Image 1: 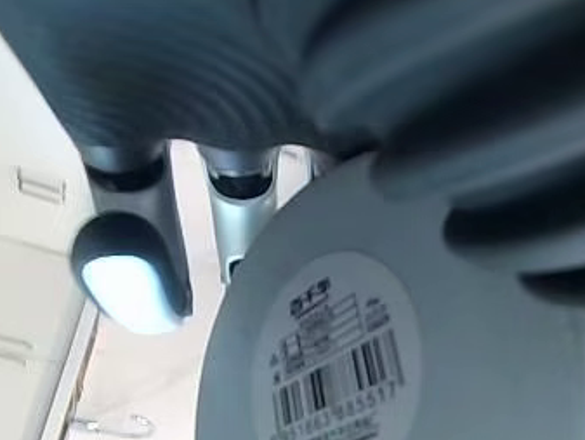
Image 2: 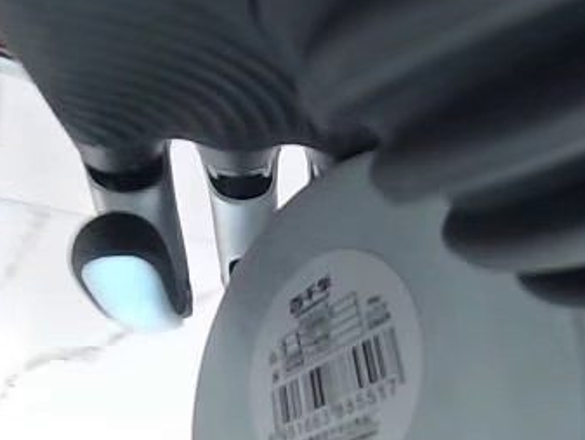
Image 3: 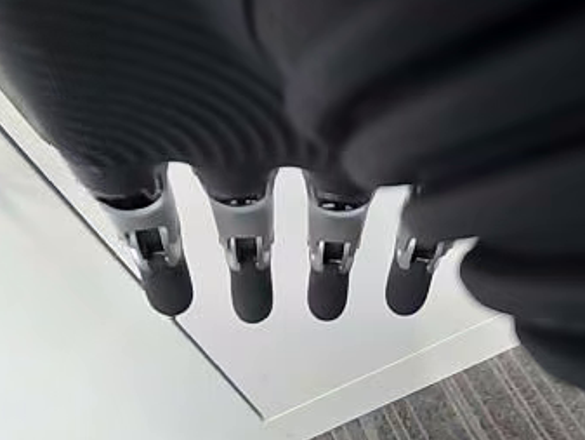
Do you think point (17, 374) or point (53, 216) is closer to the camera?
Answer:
point (53, 216)
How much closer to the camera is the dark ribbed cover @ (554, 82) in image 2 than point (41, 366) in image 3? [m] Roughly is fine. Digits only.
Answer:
0.40
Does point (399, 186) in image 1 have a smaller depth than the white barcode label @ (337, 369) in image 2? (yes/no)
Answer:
Yes.
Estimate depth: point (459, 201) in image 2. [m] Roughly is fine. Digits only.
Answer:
0.06
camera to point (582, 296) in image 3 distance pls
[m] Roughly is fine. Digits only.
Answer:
0.06
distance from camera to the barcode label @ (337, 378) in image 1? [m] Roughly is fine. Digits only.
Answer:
0.09
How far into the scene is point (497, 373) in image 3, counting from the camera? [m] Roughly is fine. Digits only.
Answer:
0.57
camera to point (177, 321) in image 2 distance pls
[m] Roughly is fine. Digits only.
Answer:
0.13
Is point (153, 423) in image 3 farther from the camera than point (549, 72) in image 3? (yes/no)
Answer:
Yes.
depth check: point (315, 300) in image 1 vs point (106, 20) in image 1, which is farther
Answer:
point (315, 300) in image 1
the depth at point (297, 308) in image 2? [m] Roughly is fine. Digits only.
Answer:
0.10
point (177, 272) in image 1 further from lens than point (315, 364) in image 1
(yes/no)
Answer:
Yes.
